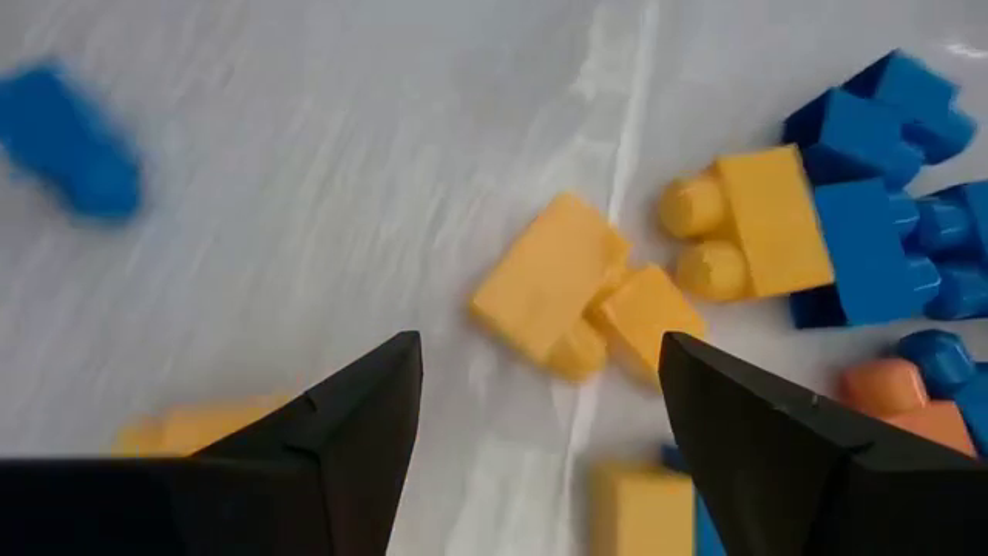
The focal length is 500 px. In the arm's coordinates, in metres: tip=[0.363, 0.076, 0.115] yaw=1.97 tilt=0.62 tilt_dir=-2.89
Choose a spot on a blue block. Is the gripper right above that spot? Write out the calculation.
Blue block: pixel (59, 141)
Going straight down, the gripper lands at: (488, 386)
Offset right in the image ≈ -0.165 m
Offset up in the image ≈ 0.085 m
Image right, in the arm's axes = (cos(yaw), sin(yaw)) = (cos(1.97), sin(1.97)) = (-0.389, 0.921)
Image up, in the arm's axes = (-sin(yaw), cos(yaw)) = (-0.921, -0.389)
Move = offset right × image right + offset up × image up = -0.165 × (-0.389, 0.921) + 0.085 × (-0.921, -0.389) = (-0.014, -0.185) m
Target = tip + move = (0.363, 0.076) + (-0.014, -0.185) = (0.349, -0.109) m
Length of the move = √((-0.014)² + (-0.185)²) = 0.186 m
Lined up (within 0.02 m)? 0.186 ≥ 0.02, so no
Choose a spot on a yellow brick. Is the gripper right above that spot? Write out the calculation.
Yellow brick: pixel (567, 255)
Going straight down, the gripper lands at: (488, 386)
Offset right in the image ≈ 0.027 m
Offset up in the image ≈ 0.049 m
Image right, in the arm's axes = (cos(yaw), sin(yaw)) = (cos(1.97), sin(1.97)) = (-0.389, 0.921)
Image up, in the arm's axes = (-sin(yaw), cos(yaw)) = (-0.921, -0.389)
Move = offset right × image right + offset up × image up = 0.027 × (-0.389, 0.921) + 0.049 × (-0.921, -0.389) = (-0.056, 0.006) m
Target = tip + move = (0.363, 0.076) + (-0.056, 0.006) = (0.307, 0.082) m
Length of the move = √((-0.056)² + 0.006²) = 0.056 m
Lined up (within 0.02 m)? 0.056 ≥ 0.02, so no
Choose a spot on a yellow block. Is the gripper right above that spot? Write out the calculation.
Yellow block: pixel (738, 207)
Going straight down, the gripper lands at: (488, 386)
Offset right in the image ≈ 0.105 m
Offset up in the image ≈ 0.075 m
Image right, in the arm's axes = (cos(yaw), sin(yaw)) = (cos(1.97), sin(1.97)) = (-0.389, 0.921)
Image up, in the arm's axes = (-sin(yaw), cos(yaw)) = (-0.921, -0.389)
Move = offset right × image right + offset up × image up = 0.105 × (-0.389, 0.921) + 0.075 × (-0.921, -0.389) = (-0.110, 0.068) m
Target = tip + move = (0.363, 0.076) + (-0.110, 0.068) = (0.253, 0.144) m
Length of the move = √((-0.110)² + 0.068²) = 0.129 m
Lined up (within 0.02 m)? 0.129 ≥ 0.02, so no
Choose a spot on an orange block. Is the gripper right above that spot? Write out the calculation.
Orange block: pixel (934, 422)
Going straight down, the gripper lands at: (488, 386)
Offset right in the image ≈ 0.186 m
Offset up in the image ≈ -0.014 m
Image right, in the arm's axes = (cos(yaw), sin(yaw)) = (cos(1.97), sin(1.97)) = (-0.389, 0.921)
Image up, in the arm's axes = (-sin(yaw), cos(yaw)) = (-0.921, -0.389)
Move = offset right × image right + offset up × image up = 0.186 × (-0.389, 0.921) + (-0.014) × (-0.921, -0.389) = (-0.059, 0.177) m
Target = tip + move = (0.363, 0.076) + (-0.059, 0.177) = (0.304, 0.253) m
Length of the move = √((-0.059)² + 0.177²) = 0.187 m
Lined up (within 0.02 m)? 0.187 ≥ 0.02, so no
